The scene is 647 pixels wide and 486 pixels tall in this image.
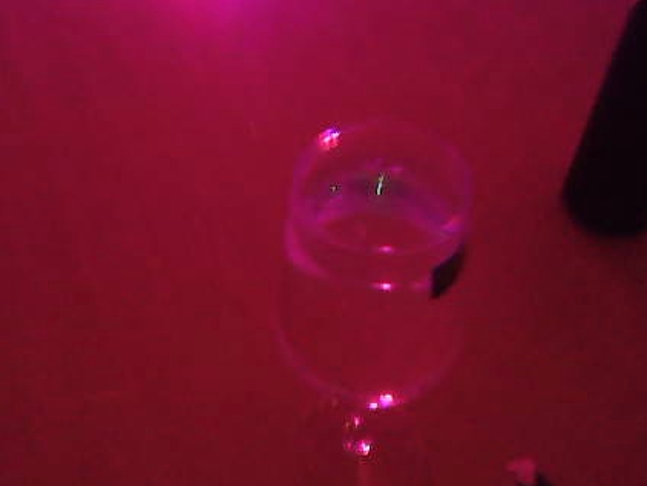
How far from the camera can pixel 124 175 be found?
1.846ft

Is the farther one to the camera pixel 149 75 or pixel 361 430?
pixel 149 75

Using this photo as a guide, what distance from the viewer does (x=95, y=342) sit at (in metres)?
0.47

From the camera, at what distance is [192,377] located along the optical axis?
0.45 metres

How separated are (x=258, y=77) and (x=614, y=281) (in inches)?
13.83

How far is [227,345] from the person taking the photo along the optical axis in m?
0.46

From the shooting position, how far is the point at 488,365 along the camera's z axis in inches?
17.79

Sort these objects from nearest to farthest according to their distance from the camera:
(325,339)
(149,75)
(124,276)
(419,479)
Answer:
(325,339), (419,479), (124,276), (149,75)

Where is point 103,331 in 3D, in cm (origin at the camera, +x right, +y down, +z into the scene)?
(-14.8, 6.0, 47.1)

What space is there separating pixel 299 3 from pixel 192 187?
0.28m

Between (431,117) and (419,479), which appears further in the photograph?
(431,117)

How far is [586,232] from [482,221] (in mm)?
75

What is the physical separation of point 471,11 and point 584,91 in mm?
154

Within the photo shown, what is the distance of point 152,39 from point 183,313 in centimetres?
33.2

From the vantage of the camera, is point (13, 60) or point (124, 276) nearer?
point (124, 276)

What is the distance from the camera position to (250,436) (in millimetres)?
424

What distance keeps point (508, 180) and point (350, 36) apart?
23.2 centimetres

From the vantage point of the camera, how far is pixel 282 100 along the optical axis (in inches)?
24.36

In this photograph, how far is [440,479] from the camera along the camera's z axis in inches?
16.04

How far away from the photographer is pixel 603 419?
429 mm

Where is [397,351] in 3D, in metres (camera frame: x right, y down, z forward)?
(0.028, 0.041, 0.265)

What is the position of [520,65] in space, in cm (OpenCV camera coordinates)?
(18.3, -16.6, 64.5)

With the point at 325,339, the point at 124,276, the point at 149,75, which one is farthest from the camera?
the point at 149,75
